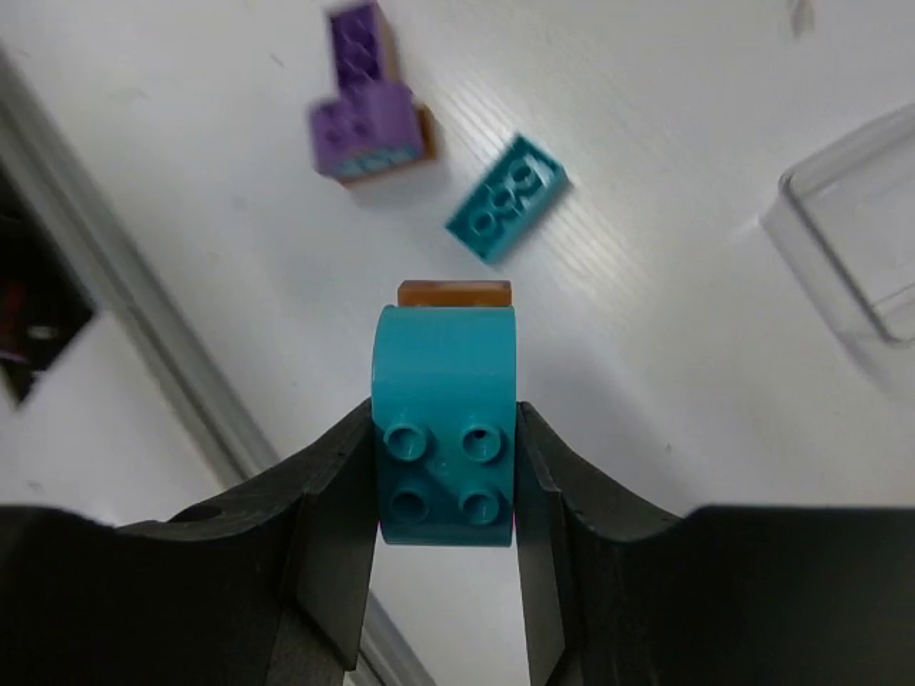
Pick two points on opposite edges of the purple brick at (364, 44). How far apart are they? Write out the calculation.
True span ≈ 3.4 cm
Edge pixels: (333, 51), (389, 40)
Span in the image = sqrt((389 - 333)^2 + (51 - 40)^2) = 57 px
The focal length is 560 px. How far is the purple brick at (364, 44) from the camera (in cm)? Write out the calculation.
Distance = focal length * true span / span in the image = 560 * 3.4 / 57 = 33.4 cm
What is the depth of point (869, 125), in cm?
26.3
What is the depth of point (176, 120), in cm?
38.5
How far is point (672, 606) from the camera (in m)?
0.037
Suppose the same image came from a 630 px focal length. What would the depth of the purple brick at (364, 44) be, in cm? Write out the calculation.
Distance = focal length * true span / span in the image = 630 * 3.4 / 57 = 37.6 cm
